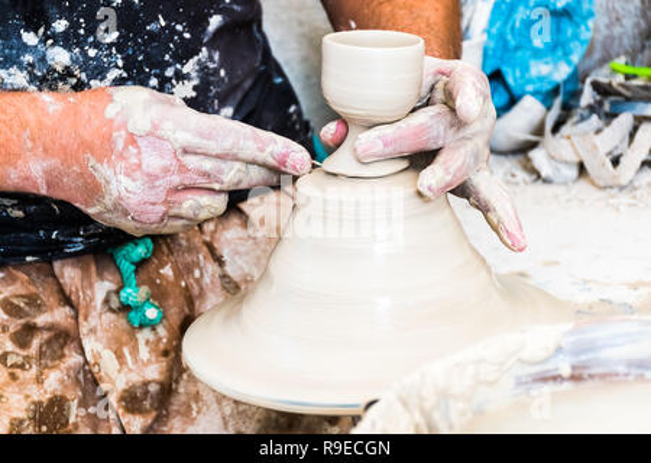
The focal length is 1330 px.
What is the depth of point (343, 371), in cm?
93.1
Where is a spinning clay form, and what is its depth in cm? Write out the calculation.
Position in the image: (359, 265)
Endpoints: (307, 410), (420, 39)
Size in pixels = √((420 − 307)² + (410 − 39)²) = 388 px
Actual size ≈ 28.0 cm
Distance from the camera = focal length × actual size / size in pixels = 1330 × 28.0 / 388 = 96.0 cm
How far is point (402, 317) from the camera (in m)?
0.95
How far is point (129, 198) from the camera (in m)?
1.01
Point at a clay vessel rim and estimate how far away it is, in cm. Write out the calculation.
Position in the image: (369, 34)
Endpoints: (323, 38), (424, 42)
Size in pixels = √((424 − 323)² + (42 − 38)²) = 101 px
Actual size ≈ 7.5 cm
Distance from the camera = focal length × actual size / size in pixels = 1330 × 7.5 / 101 = 98.8 cm
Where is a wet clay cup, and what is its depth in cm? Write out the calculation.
Position in the image: (369, 90)
Endpoints: (356, 175), (379, 31)
Size in pixels = √((379 − 356)² + (175 − 31)²) = 146 px
Actual size ≈ 10.5 cm
Distance from the camera = focal length × actual size / size in pixels = 1330 × 10.5 / 146 = 95.7 cm
